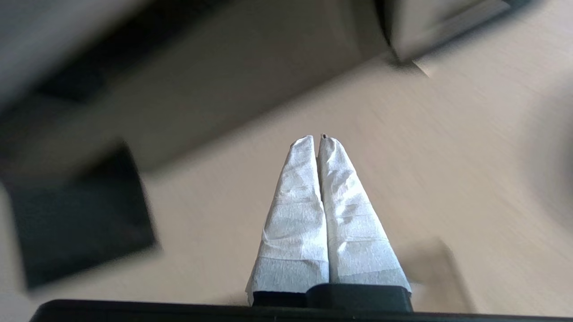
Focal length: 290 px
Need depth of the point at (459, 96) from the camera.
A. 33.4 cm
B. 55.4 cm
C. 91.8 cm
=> A
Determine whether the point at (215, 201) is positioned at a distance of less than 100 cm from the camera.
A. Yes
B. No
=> A
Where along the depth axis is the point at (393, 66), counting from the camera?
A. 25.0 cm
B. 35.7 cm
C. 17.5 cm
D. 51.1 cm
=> B
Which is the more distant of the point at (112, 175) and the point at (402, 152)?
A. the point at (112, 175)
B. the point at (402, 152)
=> A
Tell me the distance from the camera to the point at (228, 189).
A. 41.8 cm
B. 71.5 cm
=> A
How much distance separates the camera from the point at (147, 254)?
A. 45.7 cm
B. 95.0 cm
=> A
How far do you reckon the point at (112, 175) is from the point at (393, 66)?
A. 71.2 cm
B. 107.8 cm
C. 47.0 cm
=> C
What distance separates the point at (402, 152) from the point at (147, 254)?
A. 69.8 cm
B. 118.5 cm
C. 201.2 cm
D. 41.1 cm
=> D
